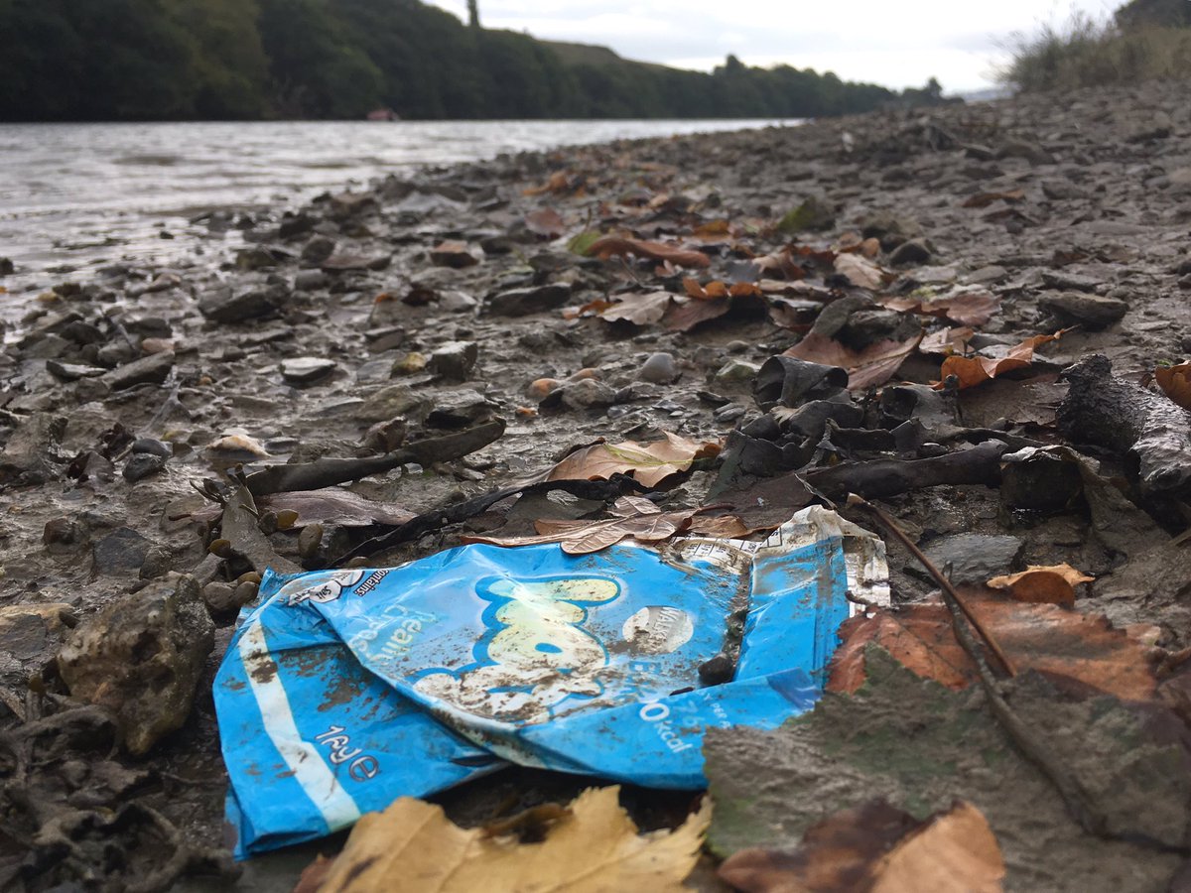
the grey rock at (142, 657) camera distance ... 30.1 cm
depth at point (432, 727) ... 27.7 cm
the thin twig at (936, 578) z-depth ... 29.3 cm
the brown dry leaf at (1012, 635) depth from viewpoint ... 27.5 cm
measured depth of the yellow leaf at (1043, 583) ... 29.6 cm
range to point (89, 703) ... 29.9 cm
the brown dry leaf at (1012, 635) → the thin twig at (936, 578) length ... 2.4 cm
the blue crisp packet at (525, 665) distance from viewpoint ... 29.4 cm
